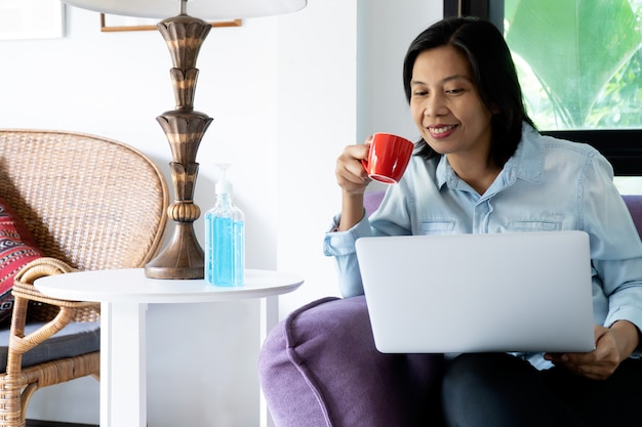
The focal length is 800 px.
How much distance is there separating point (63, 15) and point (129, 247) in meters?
0.79

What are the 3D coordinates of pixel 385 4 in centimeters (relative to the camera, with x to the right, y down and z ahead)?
(17, -56, 212)

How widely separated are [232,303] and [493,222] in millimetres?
1112

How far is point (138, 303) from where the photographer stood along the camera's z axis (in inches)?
53.7

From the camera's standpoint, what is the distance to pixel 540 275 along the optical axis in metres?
0.93

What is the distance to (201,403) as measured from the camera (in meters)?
2.33

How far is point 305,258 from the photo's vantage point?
206 cm

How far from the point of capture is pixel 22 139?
2227mm

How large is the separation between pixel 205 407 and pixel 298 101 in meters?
0.94

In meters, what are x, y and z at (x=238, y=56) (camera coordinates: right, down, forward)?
(-0.23, -0.45, 2.26)

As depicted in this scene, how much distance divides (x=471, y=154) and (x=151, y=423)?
1.42m

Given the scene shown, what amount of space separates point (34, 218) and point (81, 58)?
0.52 m

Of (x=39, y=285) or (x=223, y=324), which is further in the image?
(x=223, y=324)

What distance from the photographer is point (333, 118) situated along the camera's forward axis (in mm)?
2023

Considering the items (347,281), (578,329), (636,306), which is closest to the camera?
(578,329)

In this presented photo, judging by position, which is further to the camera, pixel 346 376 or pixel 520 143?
pixel 520 143

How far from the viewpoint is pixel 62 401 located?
2.42 metres

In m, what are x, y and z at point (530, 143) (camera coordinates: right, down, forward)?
(0.36, -0.12, 1.38)

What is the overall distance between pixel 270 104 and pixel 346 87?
32 cm

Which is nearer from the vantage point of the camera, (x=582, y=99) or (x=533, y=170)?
(x=533, y=170)

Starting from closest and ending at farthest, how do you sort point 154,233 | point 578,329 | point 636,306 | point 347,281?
1. point 578,329
2. point 636,306
3. point 347,281
4. point 154,233

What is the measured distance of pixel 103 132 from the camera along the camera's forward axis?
7.75 feet

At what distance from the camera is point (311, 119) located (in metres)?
2.04
